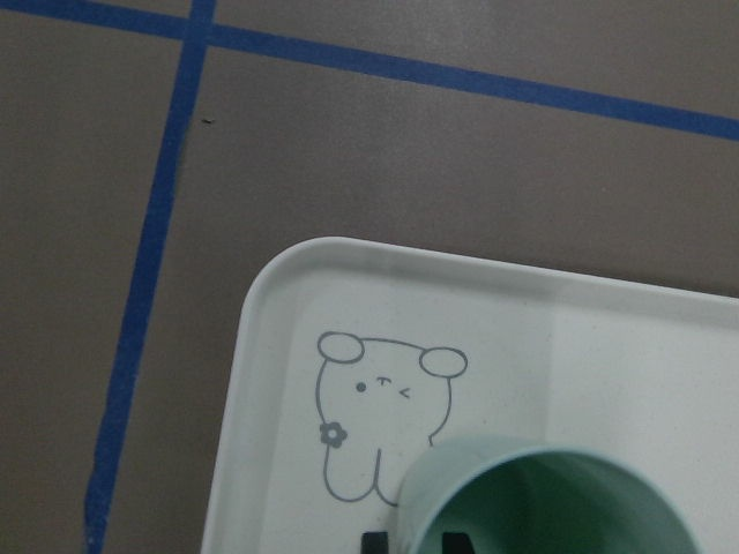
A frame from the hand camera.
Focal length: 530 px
> Depth reading at the point at (x=183, y=386)?
Roughly 20.5 cm.
> How far does the camera sit from the point at (x=241, y=341)?
Roughly 20.1 cm.
> From this vantage point, how far off is the point at (x=621, y=444)?
Roughly 21.5 cm.
> Estimate the real-world distance between the point at (x=568, y=508) and the point at (x=621, y=444).
Roughly 4.0 cm.
> how far the point at (x=164, y=479) from the point at (x=4, y=241)
Roughly 11.1 cm.
> Please tell me the depth of the point at (x=156, y=500) as seen from the camera.
Roughly 19.9 cm.
